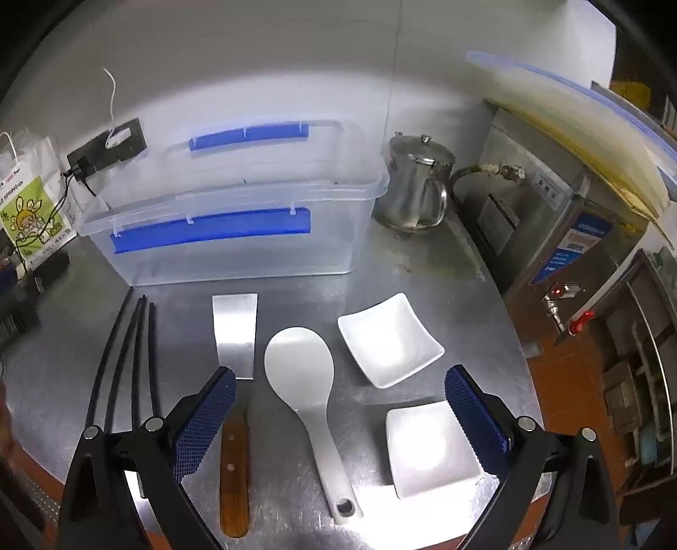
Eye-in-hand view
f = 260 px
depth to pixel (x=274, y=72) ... 32.5 cm
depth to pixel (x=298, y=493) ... 17.9 cm
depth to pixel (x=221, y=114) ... 38.0 cm
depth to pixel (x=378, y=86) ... 36.4 cm
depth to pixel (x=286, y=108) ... 39.5 cm
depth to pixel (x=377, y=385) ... 23.6 cm
